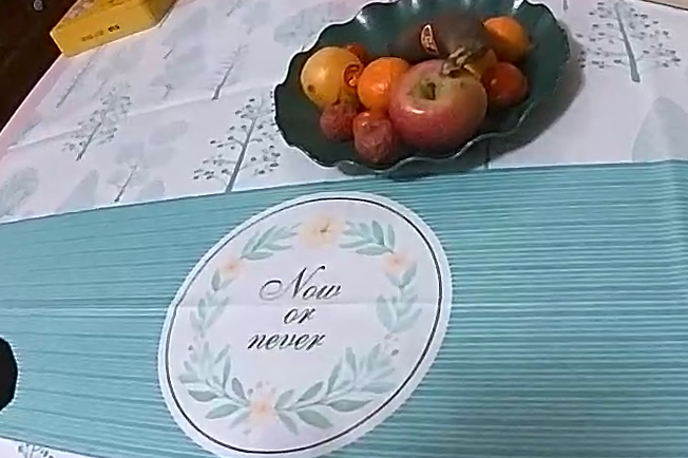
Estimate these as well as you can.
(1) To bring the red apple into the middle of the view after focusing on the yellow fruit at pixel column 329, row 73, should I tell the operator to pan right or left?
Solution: Right
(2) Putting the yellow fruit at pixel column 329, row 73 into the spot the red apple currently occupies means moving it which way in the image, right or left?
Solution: Right
